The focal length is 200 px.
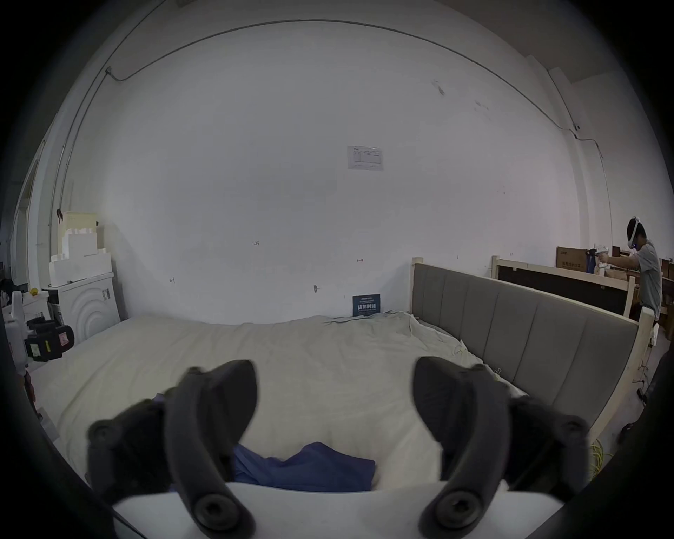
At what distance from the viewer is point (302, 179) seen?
42.68 inches

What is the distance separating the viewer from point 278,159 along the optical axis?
104.5cm

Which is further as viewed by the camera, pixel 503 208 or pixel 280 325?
pixel 503 208

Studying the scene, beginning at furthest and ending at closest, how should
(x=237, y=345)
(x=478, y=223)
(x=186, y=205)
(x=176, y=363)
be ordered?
(x=478, y=223) → (x=186, y=205) → (x=237, y=345) → (x=176, y=363)

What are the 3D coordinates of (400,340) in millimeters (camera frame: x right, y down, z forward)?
(274, 305, 803)

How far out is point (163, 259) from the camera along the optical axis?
3.318 ft

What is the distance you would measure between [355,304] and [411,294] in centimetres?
35.4

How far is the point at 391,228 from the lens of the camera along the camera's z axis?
1197 mm

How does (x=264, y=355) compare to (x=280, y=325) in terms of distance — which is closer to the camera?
(x=264, y=355)

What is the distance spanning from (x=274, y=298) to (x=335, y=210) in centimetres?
63.5

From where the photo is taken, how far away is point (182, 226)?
1.009m

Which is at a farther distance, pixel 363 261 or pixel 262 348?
pixel 363 261

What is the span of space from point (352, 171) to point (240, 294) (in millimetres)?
1008

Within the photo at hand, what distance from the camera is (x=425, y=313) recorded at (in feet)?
3.204

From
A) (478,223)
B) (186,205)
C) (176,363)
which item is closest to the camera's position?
(176,363)

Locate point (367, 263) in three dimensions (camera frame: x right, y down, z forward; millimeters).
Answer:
(182, -43, 1204)

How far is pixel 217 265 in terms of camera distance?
42.40 inches

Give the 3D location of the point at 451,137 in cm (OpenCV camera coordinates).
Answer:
(89.0, -103.7, 116.1)

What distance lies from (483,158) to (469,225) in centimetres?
66.5

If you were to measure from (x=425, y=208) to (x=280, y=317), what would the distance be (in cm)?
116.8

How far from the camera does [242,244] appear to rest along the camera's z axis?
108.6cm

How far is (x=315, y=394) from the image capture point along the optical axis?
51.9 cm

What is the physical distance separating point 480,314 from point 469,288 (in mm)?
115
